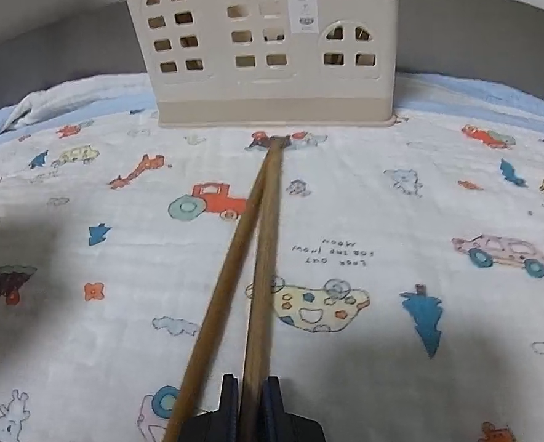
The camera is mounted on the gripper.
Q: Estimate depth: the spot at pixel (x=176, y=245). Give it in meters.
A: The camera is 0.188 m from the spot at pixel (x=176, y=245).
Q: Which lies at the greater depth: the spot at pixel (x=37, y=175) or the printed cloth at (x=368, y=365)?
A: Farther: the spot at pixel (x=37, y=175)
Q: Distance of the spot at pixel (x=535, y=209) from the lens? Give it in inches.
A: The depth is 7.7 in.
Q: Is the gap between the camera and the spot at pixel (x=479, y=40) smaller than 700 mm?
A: yes
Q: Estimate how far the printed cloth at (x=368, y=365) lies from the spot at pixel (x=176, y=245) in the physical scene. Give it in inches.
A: Somewhere around 4.3 in.
